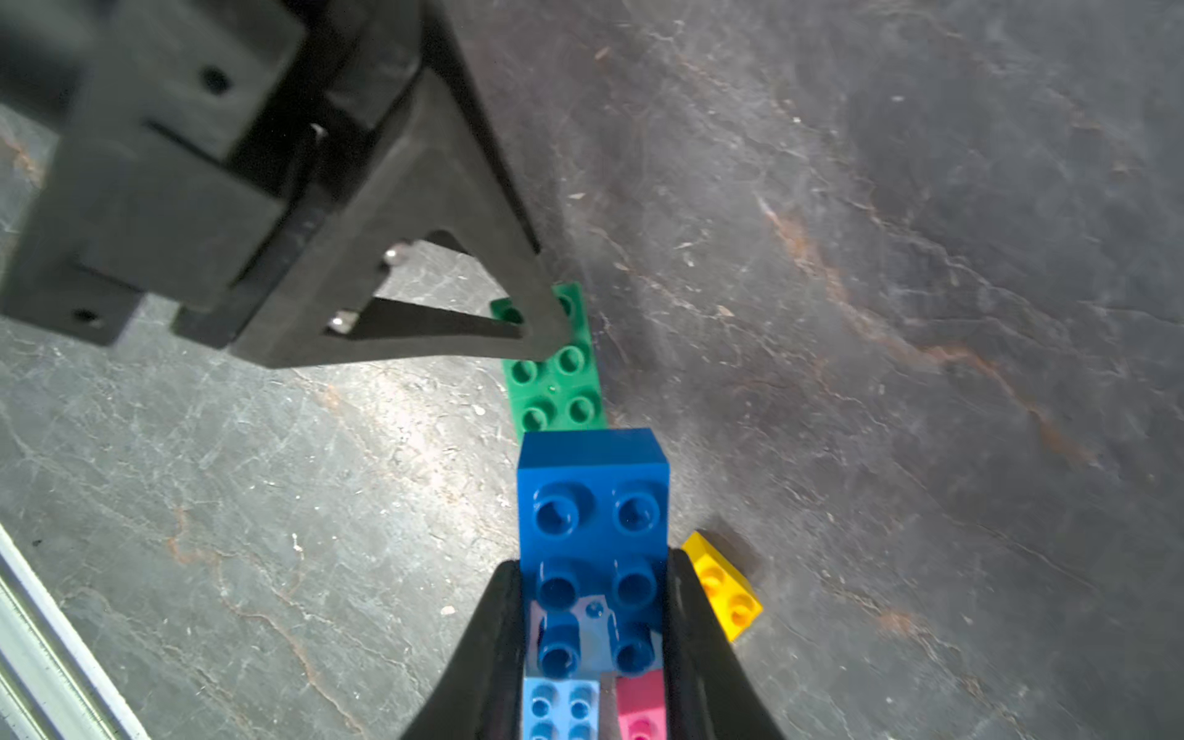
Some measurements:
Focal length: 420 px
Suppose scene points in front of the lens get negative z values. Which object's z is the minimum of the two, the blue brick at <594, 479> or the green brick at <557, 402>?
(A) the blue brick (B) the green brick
(B) the green brick
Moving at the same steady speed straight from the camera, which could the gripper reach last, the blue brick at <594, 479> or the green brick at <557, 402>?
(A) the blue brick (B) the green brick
(B) the green brick
